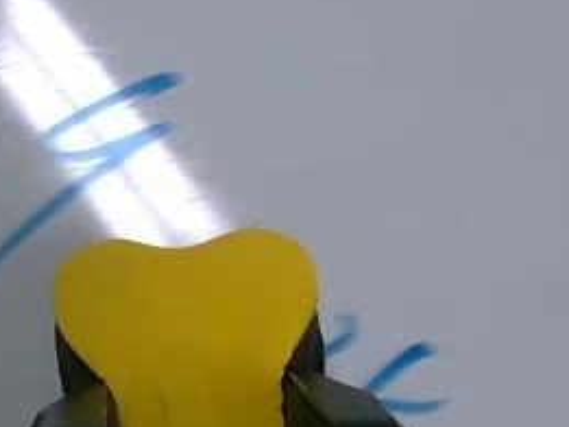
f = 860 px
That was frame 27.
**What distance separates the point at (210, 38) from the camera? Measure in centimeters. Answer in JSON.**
{"estimate_cm": 18}

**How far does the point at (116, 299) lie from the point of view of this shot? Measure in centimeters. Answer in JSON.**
{"estimate_cm": 10}

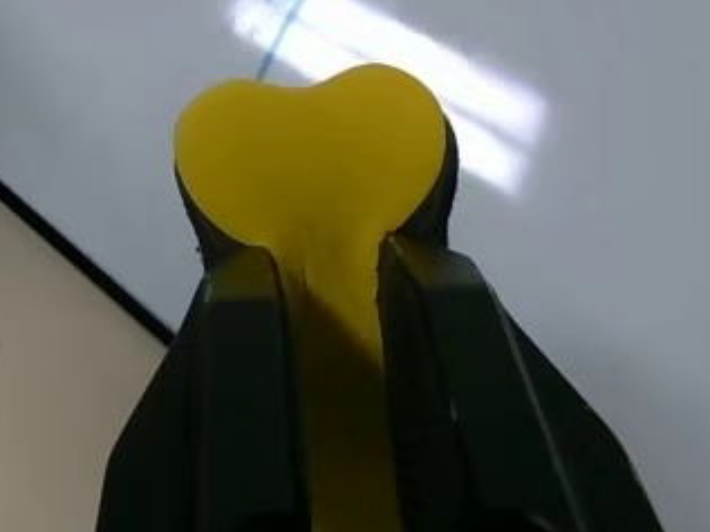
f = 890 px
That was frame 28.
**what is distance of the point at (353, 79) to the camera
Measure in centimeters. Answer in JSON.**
{"estimate_cm": 11}

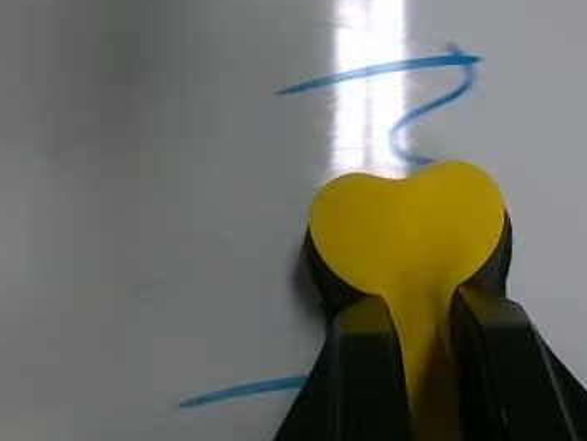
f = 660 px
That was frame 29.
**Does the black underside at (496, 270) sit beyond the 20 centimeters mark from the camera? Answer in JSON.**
{"estimate": false}

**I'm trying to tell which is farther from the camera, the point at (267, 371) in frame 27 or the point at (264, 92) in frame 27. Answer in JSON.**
{"estimate": "point at (264, 92) in frame 27"}

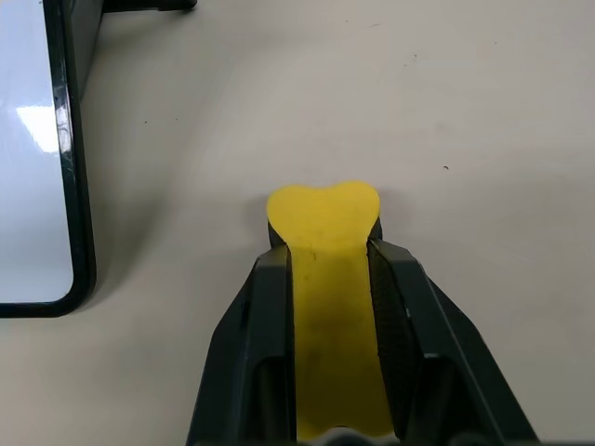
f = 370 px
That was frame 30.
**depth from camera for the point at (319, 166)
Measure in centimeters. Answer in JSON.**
{"estimate_cm": 13}

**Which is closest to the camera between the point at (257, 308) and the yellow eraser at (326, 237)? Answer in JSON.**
{"estimate": "point at (257, 308)"}

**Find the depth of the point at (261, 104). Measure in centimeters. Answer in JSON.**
{"estimate_cm": 14}

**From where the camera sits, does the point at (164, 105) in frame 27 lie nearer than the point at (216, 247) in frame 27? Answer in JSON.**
{"estimate": false}

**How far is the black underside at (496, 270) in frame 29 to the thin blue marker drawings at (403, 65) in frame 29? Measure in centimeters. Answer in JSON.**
{"estimate_cm": 5}

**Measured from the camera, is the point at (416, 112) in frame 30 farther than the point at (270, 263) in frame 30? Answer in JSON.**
{"estimate": true}

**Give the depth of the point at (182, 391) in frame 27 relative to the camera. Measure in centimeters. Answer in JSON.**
{"estimate_cm": 10}

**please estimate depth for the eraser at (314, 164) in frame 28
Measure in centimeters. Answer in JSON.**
{"estimate_cm": 10}

